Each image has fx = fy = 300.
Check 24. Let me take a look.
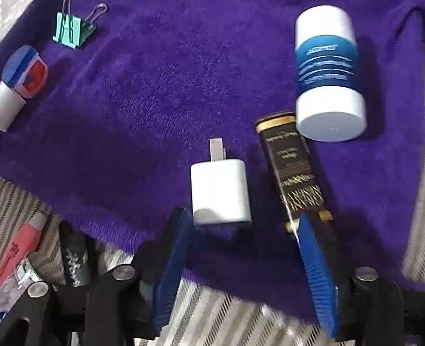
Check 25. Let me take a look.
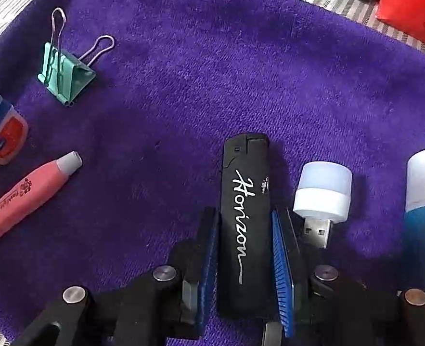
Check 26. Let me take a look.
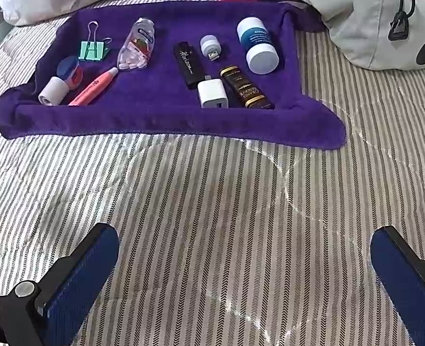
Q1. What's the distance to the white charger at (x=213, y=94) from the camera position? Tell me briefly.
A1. Looks like 11.1 inches.

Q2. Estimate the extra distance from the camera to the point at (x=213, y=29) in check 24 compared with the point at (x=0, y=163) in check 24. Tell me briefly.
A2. by 1.6 inches

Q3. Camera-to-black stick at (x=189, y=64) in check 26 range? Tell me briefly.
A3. Roughly 12.9 inches.

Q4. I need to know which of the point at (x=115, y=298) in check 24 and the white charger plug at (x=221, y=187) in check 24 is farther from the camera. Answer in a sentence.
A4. The white charger plug at (x=221, y=187) in check 24 is further away.

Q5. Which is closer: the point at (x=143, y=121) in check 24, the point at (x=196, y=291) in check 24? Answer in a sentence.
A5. The point at (x=196, y=291) in check 24 is the nearer one.

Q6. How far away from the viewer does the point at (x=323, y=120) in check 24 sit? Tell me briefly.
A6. Depth: 5.3 inches.

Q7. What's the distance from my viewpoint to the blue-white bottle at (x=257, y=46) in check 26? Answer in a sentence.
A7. It's 12.0 inches away.

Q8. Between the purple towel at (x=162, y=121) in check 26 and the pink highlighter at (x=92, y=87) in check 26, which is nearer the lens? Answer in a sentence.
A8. That's the purple towel.

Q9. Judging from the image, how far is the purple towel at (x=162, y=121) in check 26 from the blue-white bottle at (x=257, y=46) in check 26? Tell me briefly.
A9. Somewhere around 5.4 inches.

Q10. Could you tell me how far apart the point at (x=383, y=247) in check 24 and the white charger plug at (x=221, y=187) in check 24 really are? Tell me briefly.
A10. Approximately 3.1 inches.

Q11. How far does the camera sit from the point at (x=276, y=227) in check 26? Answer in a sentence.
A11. I'd estimate 9.7 inches.

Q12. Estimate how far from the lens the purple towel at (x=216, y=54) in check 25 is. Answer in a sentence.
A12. I'd estimate 6.3 inches.

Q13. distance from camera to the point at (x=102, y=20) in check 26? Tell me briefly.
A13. Depth: 15.2 inches.

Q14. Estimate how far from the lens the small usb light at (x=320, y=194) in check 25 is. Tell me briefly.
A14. About 4.3 inches.

